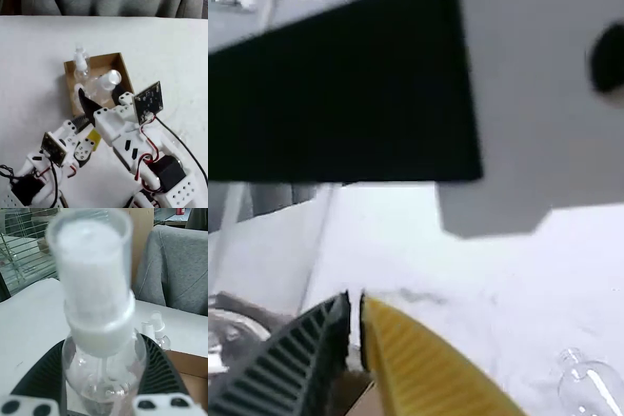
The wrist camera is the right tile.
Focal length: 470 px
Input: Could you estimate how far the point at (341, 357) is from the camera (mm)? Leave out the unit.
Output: 117
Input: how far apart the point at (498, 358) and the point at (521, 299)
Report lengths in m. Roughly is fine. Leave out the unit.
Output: 0.07
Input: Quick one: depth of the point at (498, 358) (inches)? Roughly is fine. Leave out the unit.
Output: 14
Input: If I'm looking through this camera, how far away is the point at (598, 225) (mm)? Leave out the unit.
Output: 535
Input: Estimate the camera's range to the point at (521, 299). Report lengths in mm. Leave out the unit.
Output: 423
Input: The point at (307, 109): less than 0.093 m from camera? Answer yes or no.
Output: yes
